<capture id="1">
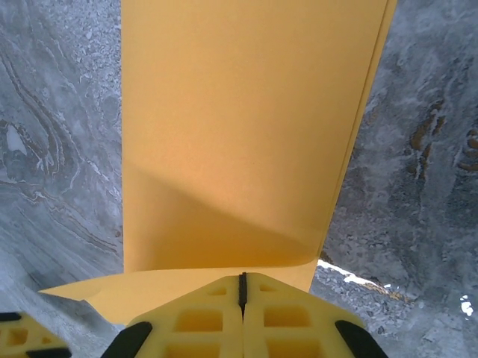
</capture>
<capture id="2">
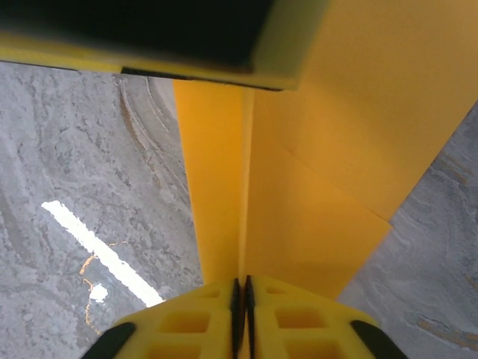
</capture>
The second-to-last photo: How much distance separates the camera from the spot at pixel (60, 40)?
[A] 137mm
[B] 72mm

A

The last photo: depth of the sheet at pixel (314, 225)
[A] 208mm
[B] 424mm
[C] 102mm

C

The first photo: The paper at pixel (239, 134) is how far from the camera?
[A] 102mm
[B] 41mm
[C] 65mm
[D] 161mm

A

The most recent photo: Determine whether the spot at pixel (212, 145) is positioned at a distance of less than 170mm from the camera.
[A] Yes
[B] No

A

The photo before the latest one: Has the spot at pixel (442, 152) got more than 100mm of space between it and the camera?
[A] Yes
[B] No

B

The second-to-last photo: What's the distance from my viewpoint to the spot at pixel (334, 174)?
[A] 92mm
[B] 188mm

A

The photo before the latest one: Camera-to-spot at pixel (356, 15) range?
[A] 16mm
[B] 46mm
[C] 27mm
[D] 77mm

D

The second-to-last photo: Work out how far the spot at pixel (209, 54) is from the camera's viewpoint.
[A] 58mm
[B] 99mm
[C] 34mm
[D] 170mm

B

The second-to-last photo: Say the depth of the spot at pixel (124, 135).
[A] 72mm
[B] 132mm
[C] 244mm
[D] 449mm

B

